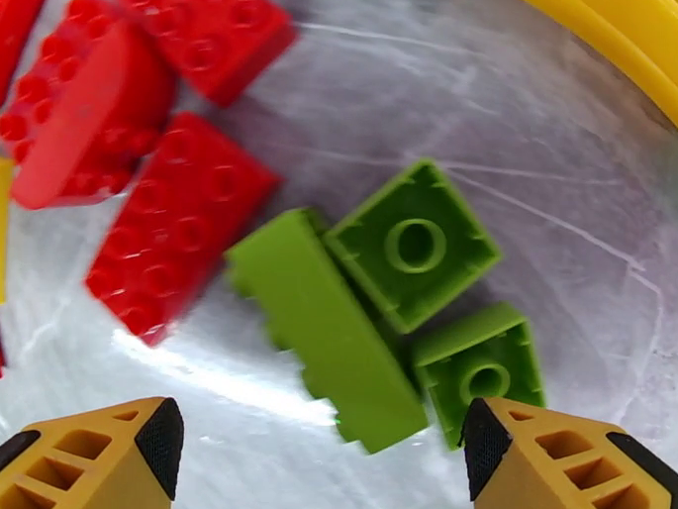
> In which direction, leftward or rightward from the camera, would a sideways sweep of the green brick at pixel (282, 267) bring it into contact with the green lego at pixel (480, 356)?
rightward
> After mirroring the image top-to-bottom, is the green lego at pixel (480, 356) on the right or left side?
right
